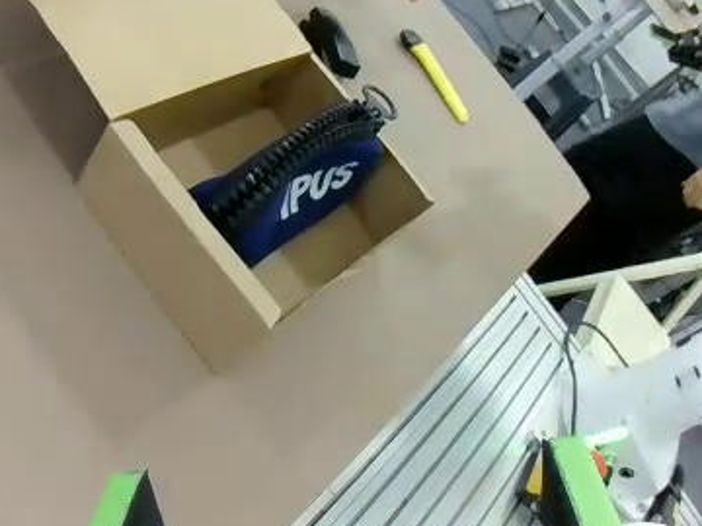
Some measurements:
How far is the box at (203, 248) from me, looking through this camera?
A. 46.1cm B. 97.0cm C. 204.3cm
A. 46.1cm
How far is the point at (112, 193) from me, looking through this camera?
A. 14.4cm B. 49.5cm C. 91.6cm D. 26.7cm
B. 49.5cm
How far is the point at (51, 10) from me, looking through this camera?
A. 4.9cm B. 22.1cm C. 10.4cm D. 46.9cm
D. 46.9cm
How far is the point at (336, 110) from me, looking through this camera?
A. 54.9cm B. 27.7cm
A. 54.9cm
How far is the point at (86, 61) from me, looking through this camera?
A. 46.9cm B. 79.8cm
A. 46.9cm
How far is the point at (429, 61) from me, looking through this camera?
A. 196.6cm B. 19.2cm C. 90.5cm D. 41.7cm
C. 90.5cm
